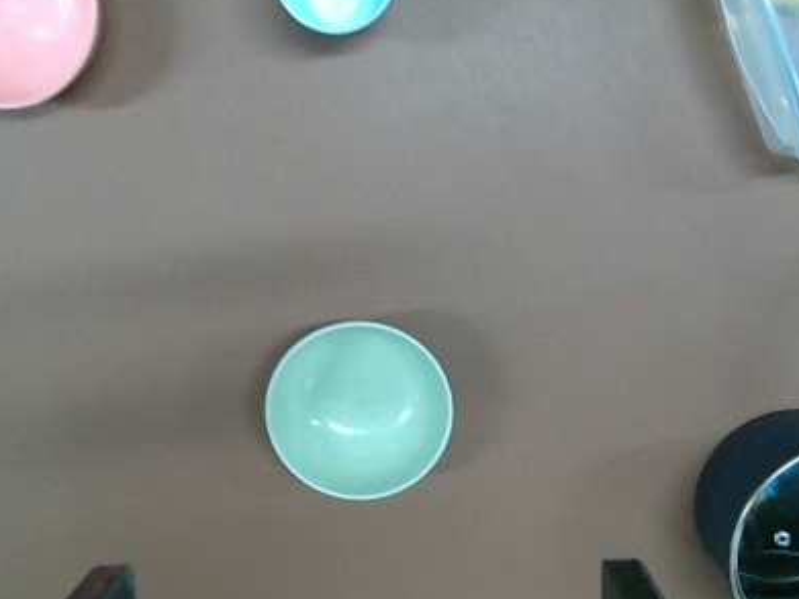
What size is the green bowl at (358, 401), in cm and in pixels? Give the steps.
Actual span ≈ 13.9 cm
Edge pixels: (266, 410), (452, 410)
Span in pixels = 452 − 266 = 186 px
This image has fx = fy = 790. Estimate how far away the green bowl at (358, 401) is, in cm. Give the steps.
Depth = focal length × actual span ÷ span in pixels = 790 × 13.9 ÷ 186 = 59.0 cm
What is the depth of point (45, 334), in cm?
60.9
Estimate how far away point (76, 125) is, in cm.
58.0
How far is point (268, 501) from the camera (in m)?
0.64
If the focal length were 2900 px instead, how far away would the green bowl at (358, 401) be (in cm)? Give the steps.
Depth = focal length × actual span ÷ span in pixels = 2900 × 13.9 ÷ 186 = 216.7 cm
